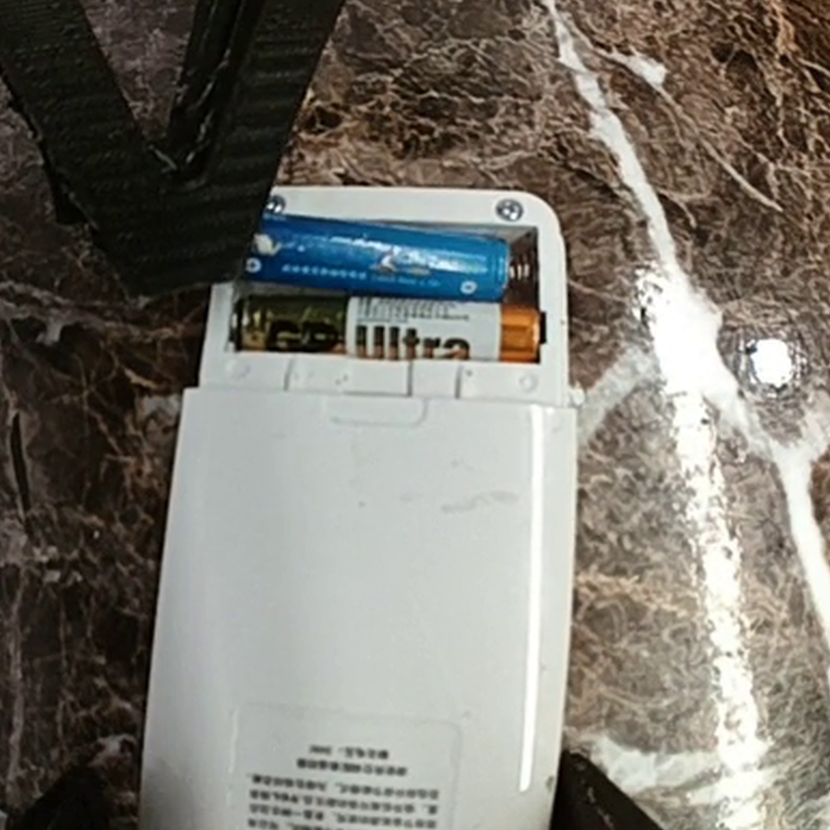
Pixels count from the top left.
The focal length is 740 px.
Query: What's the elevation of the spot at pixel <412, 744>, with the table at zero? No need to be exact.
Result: approximately 18 millimeters
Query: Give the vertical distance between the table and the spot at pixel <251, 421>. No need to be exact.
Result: approximately 16 millimeters
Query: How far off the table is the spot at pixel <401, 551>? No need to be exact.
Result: approximately 17 millimeters
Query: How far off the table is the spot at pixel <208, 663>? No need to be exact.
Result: approximately 17 millimeters
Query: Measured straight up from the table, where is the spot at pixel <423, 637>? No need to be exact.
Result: approximately 18 millimeters
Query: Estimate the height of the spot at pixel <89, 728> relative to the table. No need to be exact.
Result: approximately 0 millimeters
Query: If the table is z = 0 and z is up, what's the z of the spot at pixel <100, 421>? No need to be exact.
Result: approximately 0 millimeters
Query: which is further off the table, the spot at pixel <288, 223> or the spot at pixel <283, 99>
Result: the spot at pixel <283, 99>
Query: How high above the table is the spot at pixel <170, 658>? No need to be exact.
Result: approximately 17 millimeters
